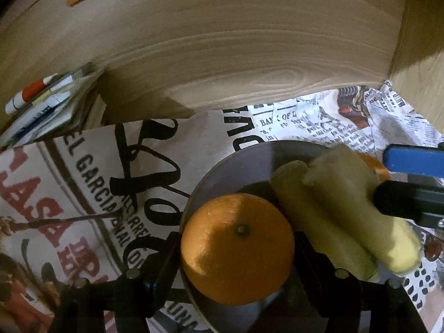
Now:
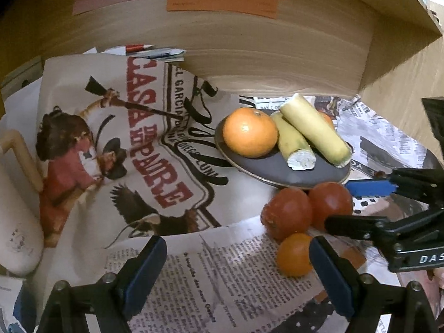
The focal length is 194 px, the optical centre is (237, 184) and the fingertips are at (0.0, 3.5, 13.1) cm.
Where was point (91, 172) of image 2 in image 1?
[44, 312]
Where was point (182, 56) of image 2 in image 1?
[68, 105]
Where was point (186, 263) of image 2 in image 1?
out of view
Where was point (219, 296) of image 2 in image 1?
out of view
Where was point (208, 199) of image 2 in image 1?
out of view
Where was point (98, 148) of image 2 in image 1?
[36, 278]
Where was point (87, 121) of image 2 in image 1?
[7, 253]
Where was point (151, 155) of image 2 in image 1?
[98, 277]
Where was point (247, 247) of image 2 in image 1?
out of view
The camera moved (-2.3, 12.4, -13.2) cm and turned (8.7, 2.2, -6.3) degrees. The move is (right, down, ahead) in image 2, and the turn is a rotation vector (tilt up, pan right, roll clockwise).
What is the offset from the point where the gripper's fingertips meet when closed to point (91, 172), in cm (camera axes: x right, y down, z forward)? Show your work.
Match in image 1: (44, 312)
Lens distortion: too large to triangulate
Depth by eye: about 18.4 cm
Right of the camera: about -17.4 cm
Down from the camera: about -1.4 cm
From the fingertips = (right, down, depth) - fingertips = (-17.4, -1.4, 18.4) - (0.0, 3.5, 13.1) = (-17.4, -4.9, 5.3) cm
Would closing now pinch that exact spot? no
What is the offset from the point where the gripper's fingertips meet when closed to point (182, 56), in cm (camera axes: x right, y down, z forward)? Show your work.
Match in image 1: (68, 105)
Lens distortion: too large to triangulate
Depth by eye: about 20.9 cm
Right of the camera: about -7.3 cm
Down from the camera: about -16.9 cm
From the fingertips = (right, down, depth) - fingertips = (-7.3, -16.9, 20.9) - (0.0, 3.5, 13.1) = (-7.3, -20.4, 7.8) cm
Would closing now pinch that exact spot? no
